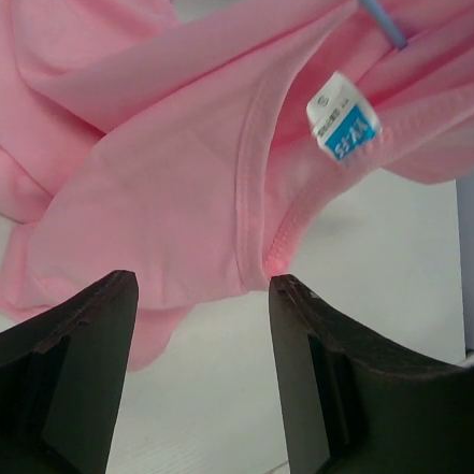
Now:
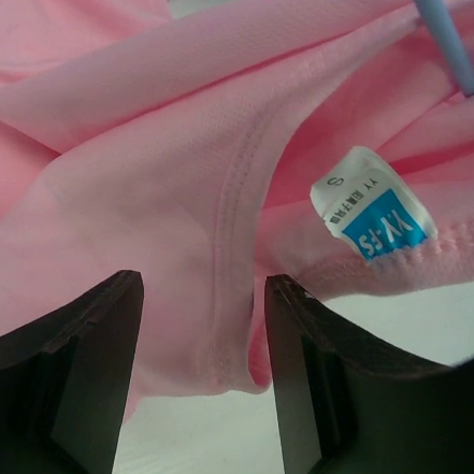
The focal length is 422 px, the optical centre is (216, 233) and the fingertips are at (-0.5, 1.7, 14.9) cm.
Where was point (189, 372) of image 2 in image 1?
[223, 278]
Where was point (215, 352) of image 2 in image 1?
[241, 263]
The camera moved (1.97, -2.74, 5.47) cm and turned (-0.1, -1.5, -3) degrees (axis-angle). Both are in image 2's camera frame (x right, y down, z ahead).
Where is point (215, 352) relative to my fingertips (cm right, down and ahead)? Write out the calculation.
Same point in image 1: (241, 263)
Lens distortion: small
Corrected for the turn = (241, 263) rotated by (0.1, 1.5, 3) degrees = (251, 264)
Shift in y = 264 - 352 = -88 px
Pixels from centre = 264 - 233 = 31 px
Depth = (focal length * move down - pixels from centre * move ahead) / shift = (422 * (-2.74) - 31 * 5.47) / (-88) = (-1156.28 - 169.57) / (-88) = -1325.85 / (-88) = 15.1 cm
Right of the camera = (x - centre x) * depth / focal length = (215 - 216) * 15.1 / 422 = 0.0 cm
Down from the camera = (y - centre y) * depth / focal length = (352 - 233) * 15.1 / 422 = 4.3 cm
Offset = (right, down, depth) - fingertips = (0.0, 4.3, 15.1) - (-0.5, 1.7, 14.9) = (0.5, 2.6, 0.2) cm
Is that point where the fingertips would close? maybe
